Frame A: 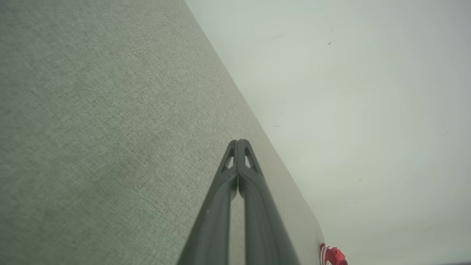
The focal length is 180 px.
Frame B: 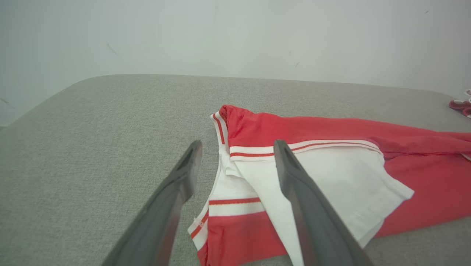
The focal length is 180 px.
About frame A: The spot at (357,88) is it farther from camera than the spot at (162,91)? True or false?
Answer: true
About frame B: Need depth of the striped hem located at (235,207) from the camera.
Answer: 154 mm
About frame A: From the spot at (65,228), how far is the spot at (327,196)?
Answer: 914 mm
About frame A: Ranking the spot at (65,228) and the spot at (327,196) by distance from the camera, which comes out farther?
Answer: the spot at (327,196)
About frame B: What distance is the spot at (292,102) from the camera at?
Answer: 329 mm
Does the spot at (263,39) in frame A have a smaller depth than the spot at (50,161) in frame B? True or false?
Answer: false
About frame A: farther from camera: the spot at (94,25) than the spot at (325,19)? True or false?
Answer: false
